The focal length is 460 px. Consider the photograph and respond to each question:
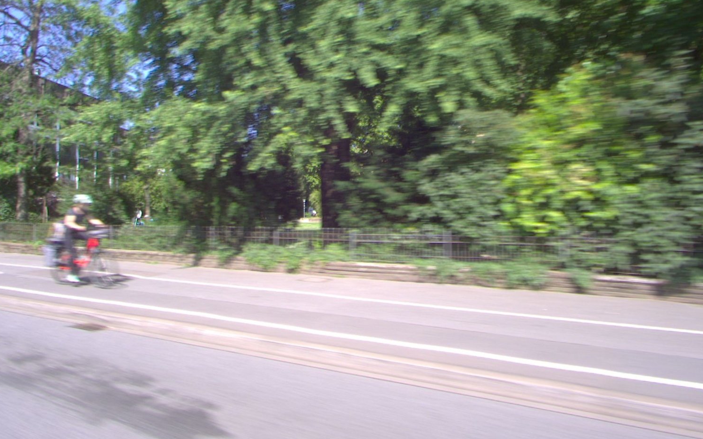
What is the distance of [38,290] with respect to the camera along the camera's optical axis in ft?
26.3

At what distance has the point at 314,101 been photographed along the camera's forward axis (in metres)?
9.09

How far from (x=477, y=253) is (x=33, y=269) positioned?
10472mm

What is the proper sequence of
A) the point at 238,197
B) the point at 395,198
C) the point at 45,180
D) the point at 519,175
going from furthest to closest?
the point at 45,180 → the point at 238,197 → the point at 395,198 → the point at 519,175

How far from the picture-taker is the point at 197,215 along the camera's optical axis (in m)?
12.3

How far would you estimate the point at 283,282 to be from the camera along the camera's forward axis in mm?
9222

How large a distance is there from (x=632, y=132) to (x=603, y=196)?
1.48 m

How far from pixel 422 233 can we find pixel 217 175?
5.13 meters

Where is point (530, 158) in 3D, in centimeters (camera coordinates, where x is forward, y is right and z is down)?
(904, 339, -112)

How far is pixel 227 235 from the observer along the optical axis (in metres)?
11.8

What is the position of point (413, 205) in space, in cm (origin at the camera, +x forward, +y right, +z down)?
(1002, 131, -31)

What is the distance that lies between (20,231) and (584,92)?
708 inches

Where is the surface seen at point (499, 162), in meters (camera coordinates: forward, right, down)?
(8.85, 2.76, -1.04)

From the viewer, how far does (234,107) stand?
9146 millimetres

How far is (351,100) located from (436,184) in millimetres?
2429

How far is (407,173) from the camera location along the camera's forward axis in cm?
1037

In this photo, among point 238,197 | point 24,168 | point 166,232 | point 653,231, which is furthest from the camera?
point 24,168

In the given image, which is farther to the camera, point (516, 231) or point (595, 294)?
point (516, 231)

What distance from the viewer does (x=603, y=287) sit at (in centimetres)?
793

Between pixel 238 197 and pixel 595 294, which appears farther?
pixel 238 197

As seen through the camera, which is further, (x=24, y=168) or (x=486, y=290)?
(x=24, y=168)

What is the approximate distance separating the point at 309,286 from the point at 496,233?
11.9 feet

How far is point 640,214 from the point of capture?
779cm
